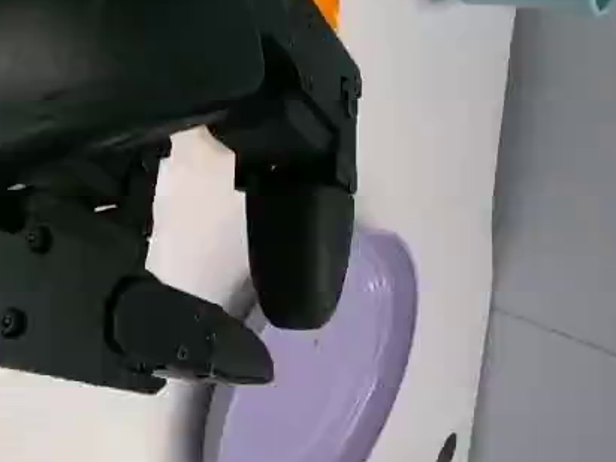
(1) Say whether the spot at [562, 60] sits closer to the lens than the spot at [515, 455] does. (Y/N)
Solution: Y.
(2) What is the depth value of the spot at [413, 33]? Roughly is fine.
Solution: 14 inches.
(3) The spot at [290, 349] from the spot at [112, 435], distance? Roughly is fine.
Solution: 5 inches.
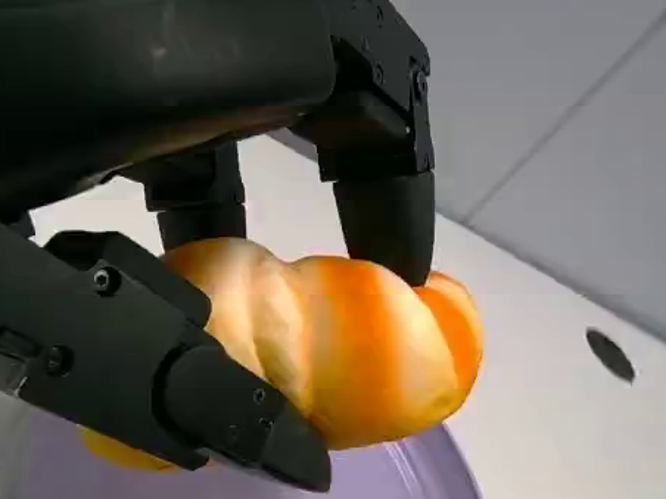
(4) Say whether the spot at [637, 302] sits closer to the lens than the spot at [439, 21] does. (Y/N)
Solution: N.
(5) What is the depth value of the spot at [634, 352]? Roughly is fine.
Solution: 19 inches.
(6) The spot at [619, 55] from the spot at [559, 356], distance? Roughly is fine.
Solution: 9 inches.
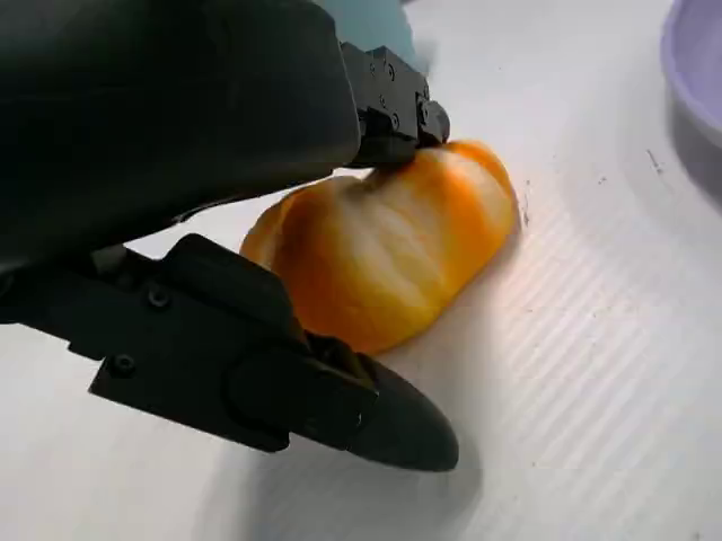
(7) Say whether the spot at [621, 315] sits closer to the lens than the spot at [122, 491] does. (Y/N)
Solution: Y.
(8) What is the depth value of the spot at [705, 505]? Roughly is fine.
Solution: 4 inches.
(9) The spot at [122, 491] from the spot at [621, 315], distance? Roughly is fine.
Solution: 8 inches.
